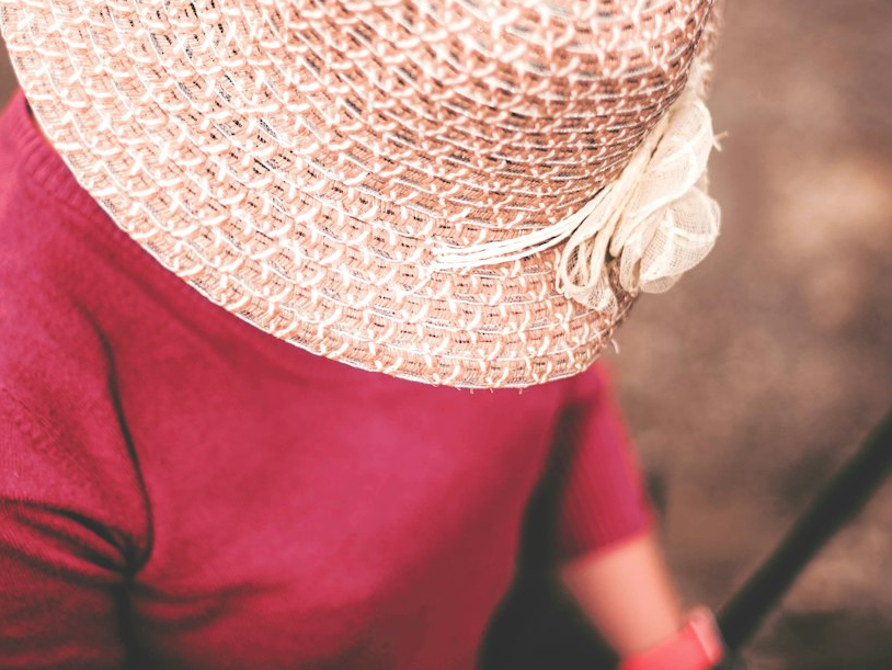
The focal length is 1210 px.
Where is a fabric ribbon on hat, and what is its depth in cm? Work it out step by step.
Position in the image: (630, 214)
Edges: (438, 264), (716, 147)
Size in the image = √((716 - 438)² + (264 - 147)²) = 302 px
Physical size ≈ 13.8 cm
Depth = focal length · physical size / size in the image = 1210 · 13.8 / 302 = 55.3 cm
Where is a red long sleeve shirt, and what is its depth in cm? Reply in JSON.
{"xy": [178, 580], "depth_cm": 59.0}
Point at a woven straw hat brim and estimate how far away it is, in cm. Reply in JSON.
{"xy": [217, 70], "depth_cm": 49.7}
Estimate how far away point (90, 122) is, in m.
0.504
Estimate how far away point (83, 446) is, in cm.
54.6
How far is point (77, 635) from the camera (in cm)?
56.5
